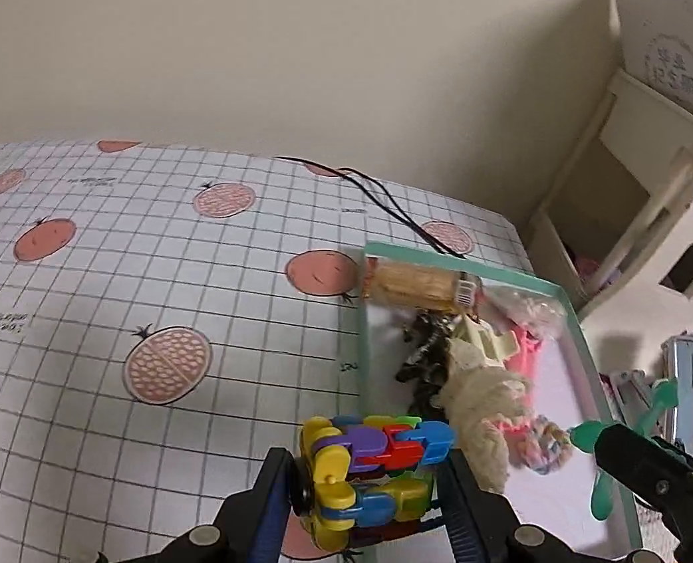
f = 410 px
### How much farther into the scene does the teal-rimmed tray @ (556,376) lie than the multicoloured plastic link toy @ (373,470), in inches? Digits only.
10.2

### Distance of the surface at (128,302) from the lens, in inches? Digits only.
12.1

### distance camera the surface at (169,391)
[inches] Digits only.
10.3

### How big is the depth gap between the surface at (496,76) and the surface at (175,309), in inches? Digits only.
7.1

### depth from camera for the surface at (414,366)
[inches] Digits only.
11.6

